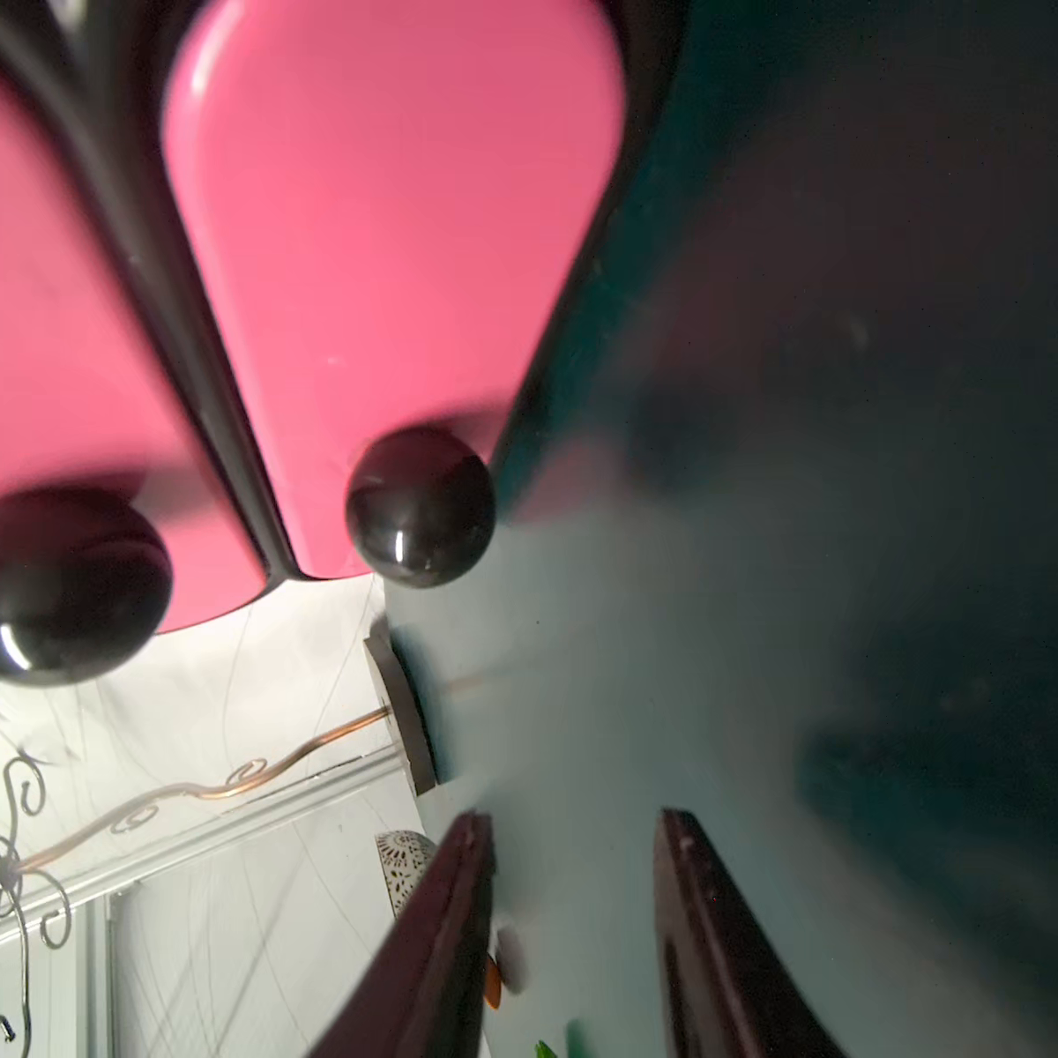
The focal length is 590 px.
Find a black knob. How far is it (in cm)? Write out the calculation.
Pixel: (55, 567)
Edges: (51, 490), (51, 685)
Span in pixels = 685 - 490 = 195 px
True span ~ 2.9 cm
Depth = focal length * true span / span in pixels = 590 * 2.9 / 195 = 8.8 cm
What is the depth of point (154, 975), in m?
0.707
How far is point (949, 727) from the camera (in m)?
0.066
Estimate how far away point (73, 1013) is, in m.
0.658
